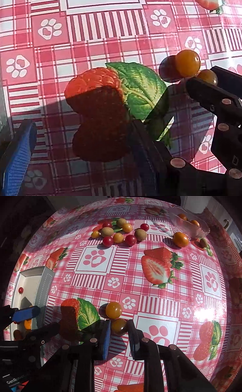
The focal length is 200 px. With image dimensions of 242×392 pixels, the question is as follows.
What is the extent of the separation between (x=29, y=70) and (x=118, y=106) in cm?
7.8

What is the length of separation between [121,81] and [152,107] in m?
0.04

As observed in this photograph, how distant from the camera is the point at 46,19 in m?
0.15

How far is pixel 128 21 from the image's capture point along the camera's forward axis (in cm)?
17.0

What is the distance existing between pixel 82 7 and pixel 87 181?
0.491ft

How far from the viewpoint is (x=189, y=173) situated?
7.4 cm

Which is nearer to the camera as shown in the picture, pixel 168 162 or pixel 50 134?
pixel 168 162

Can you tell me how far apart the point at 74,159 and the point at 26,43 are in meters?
0.10

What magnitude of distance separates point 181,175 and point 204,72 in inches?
4.58

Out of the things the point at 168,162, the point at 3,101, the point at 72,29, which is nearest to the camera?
the point at 168,162

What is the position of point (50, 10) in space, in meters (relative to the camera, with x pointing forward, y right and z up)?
(0.154, -0.059, 0.074)

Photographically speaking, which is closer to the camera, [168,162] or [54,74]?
[168,162]

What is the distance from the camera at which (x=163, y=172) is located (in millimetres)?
77

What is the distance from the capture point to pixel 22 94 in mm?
148

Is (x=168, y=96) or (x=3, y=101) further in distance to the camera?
(x=168, y=96)

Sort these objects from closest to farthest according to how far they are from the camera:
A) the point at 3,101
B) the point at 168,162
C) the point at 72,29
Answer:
1. the point at 168,162
2. the point at 3,101
3. the point at 72,29

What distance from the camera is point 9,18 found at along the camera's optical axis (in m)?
0.14

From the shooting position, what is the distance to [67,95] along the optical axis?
157mm

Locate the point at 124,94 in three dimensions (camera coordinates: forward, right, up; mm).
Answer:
(168, 3, 3)

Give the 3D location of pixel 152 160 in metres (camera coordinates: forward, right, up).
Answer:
(0.083, 0.014, -0.026)

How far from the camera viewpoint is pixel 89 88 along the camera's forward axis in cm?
16.1

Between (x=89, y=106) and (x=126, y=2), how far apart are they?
0.320 ft

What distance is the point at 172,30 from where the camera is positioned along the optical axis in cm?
18.0
